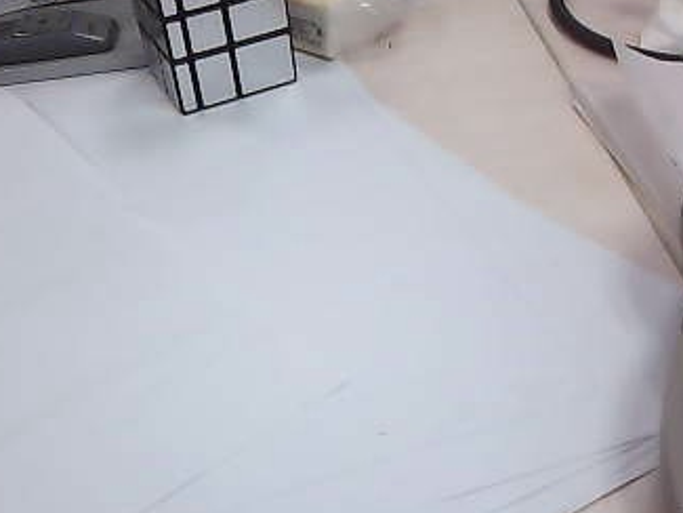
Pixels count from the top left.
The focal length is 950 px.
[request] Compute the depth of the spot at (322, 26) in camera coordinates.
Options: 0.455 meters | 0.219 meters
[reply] 0.455 meters
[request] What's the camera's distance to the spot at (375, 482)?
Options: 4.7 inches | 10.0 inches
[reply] 10.0 inches
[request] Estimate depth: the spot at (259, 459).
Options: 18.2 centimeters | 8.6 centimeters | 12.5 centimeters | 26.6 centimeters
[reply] 26.6 centimeters
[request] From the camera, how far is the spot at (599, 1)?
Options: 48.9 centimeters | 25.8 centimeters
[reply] 48.9 centimeters
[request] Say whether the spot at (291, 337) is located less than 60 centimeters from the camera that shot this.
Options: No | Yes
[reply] Yes
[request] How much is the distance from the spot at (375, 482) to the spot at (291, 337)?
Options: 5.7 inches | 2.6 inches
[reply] 2.6 inches
